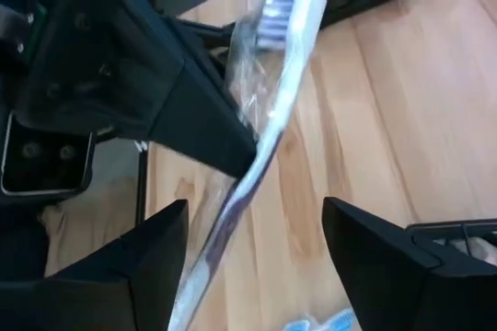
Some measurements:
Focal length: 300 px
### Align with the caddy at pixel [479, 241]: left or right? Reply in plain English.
Right!

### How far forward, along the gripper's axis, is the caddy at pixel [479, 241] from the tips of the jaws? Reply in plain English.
13.1 centimetres from the fingertips.

